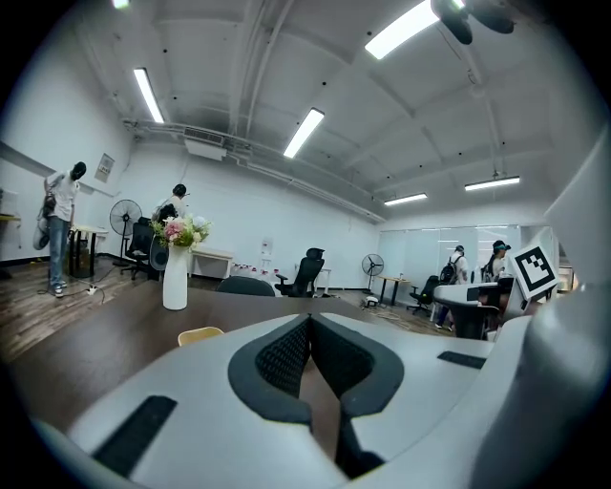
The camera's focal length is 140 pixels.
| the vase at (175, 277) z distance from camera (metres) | 0.4 |
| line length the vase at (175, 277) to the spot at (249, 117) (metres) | 3.0 |
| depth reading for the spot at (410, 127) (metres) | 1.8 |
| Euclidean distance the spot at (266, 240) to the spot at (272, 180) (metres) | 1.5 |
